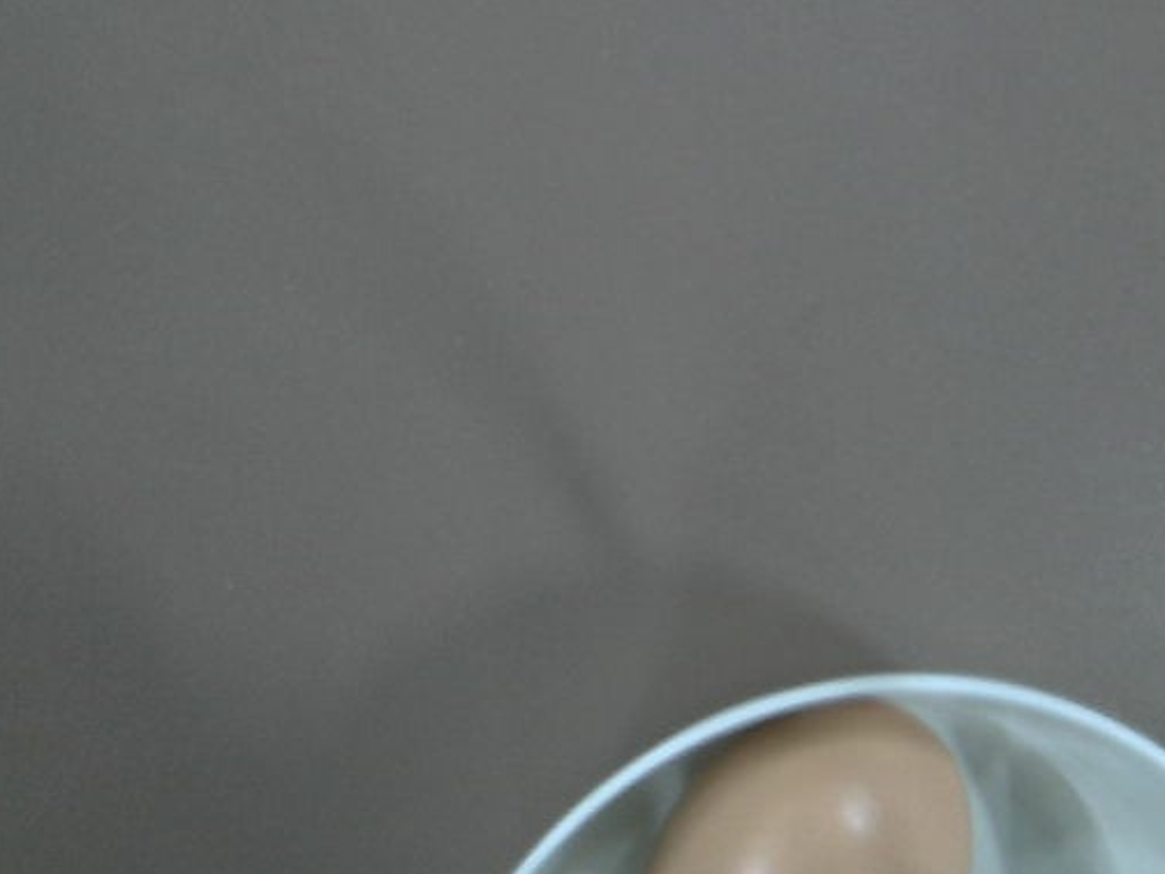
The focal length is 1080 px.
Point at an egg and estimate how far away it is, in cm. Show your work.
Position in the image: (807, 838)
Edges: (664, 839), (971, 839)
Apparent size = 971 - 664 = 307 px
Physical size ≈ 4.5 cm
Depth = focal length × physical size / apparent size = 1080 × 4.5 / 307 = 15.8 cm
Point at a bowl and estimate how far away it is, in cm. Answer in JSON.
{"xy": [1124, 796], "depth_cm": 17.1}
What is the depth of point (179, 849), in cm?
17.1
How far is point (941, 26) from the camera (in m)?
0.18
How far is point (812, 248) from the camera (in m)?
0.18
